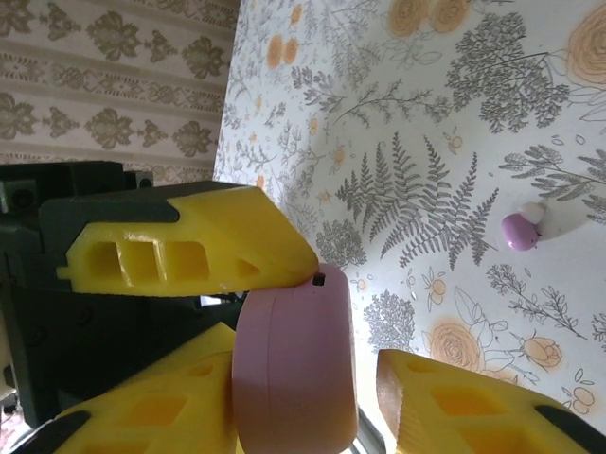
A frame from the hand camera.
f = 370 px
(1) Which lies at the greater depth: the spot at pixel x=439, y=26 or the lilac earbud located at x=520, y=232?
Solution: The spot at pixel x=439, y=26.
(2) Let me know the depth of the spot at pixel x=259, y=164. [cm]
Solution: About 49.3 cm.
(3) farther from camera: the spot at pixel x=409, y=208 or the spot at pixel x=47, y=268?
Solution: The spot at pixel x=409, y=208.
